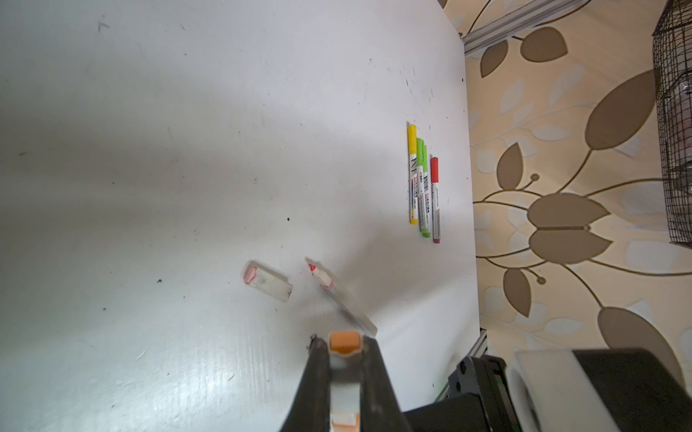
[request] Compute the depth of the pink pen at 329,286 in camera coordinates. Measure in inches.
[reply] 8.8
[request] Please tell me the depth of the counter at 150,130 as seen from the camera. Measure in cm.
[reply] 14.0
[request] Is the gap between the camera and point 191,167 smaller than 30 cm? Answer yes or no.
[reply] Yes
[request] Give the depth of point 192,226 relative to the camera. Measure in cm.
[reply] 15.4
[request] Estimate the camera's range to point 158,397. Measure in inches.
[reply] 5.4
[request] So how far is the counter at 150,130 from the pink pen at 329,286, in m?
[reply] 0.169
